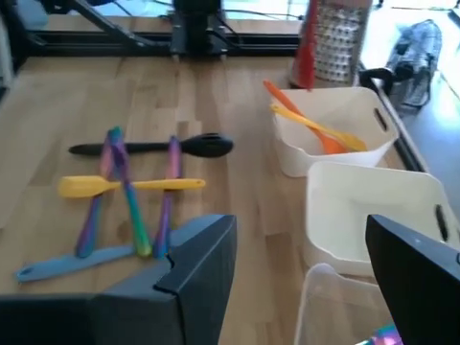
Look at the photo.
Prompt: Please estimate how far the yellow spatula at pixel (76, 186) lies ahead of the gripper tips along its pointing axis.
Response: It's 30.7 cm.

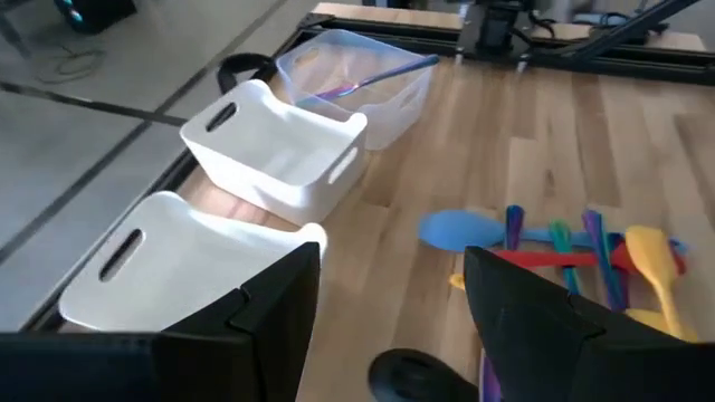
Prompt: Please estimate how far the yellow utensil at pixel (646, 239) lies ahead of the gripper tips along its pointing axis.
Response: It's 22.3 cm.

